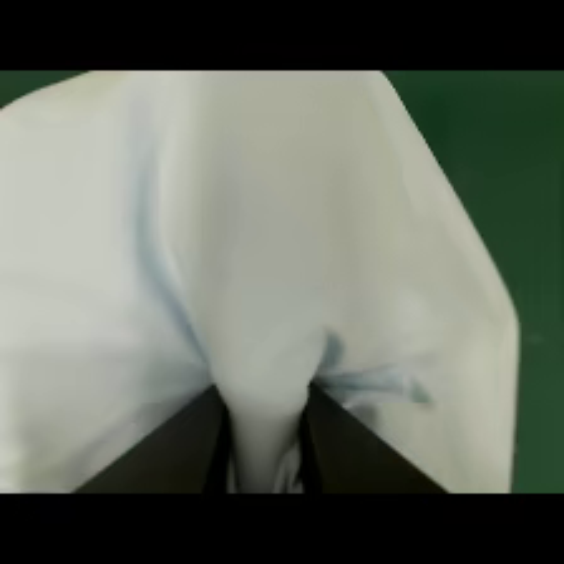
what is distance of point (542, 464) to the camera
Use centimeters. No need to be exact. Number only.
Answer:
33
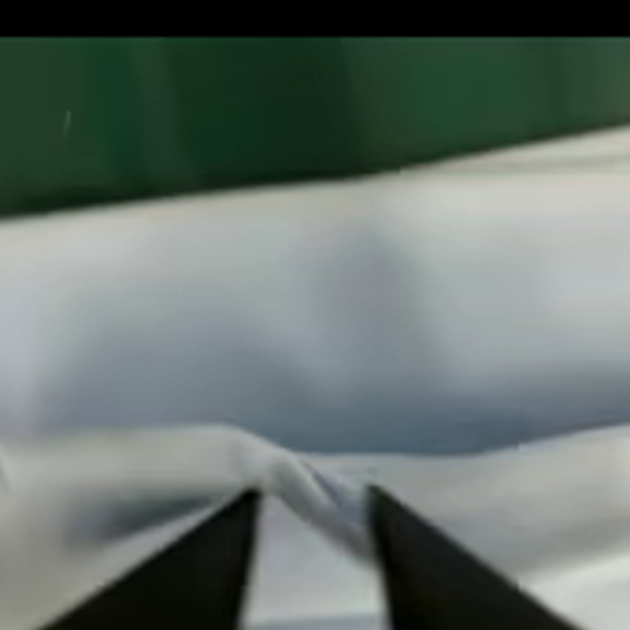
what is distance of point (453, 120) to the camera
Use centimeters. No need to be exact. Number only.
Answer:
24
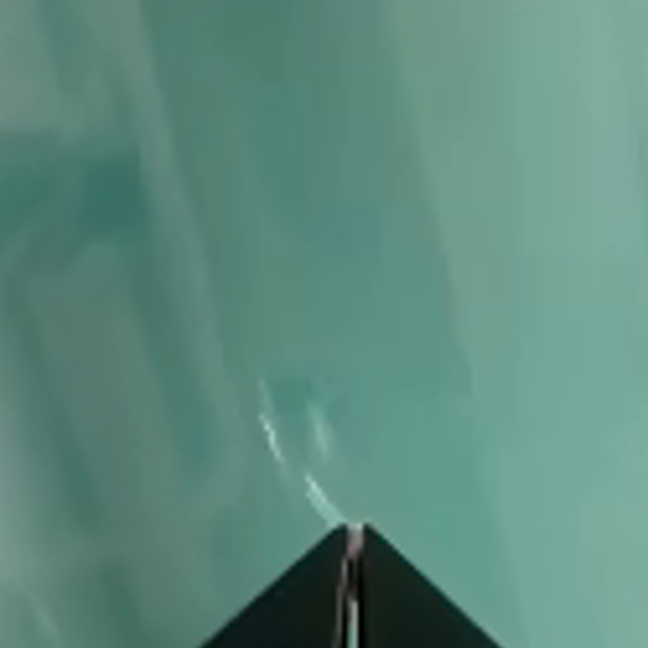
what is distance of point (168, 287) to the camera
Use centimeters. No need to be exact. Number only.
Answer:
32
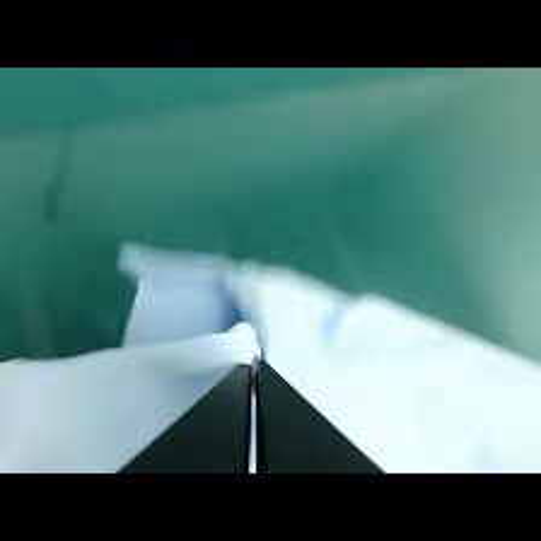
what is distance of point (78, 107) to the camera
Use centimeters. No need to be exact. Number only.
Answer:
48
